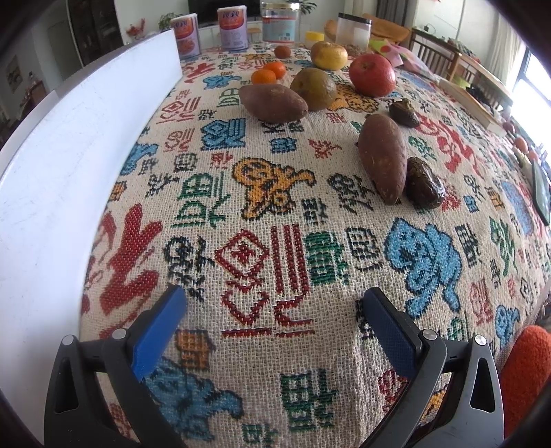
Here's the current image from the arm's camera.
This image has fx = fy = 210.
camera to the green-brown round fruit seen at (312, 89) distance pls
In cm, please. About 17.4 cm.
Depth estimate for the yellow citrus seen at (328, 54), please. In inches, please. About 9.9 in.
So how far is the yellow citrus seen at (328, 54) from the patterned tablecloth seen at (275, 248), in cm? About 33.1 cm.
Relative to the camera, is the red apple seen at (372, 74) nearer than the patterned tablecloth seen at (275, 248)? No.
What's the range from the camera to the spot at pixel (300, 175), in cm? About 15.4 cm.
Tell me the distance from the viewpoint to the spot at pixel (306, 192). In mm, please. About 146 mm.
